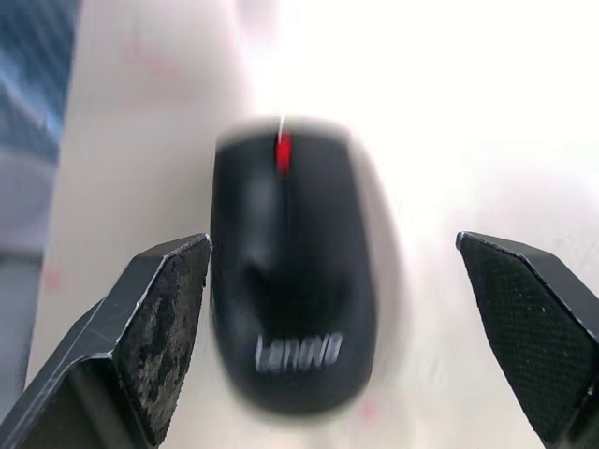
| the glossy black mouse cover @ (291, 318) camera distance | 0.115 meters |
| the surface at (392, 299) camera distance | 0.142 meters |
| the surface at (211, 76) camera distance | 0.177 meters |
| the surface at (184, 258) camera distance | 0.078 meters |
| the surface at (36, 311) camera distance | 0.135 meters |
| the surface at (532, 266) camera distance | 0.071 meters |
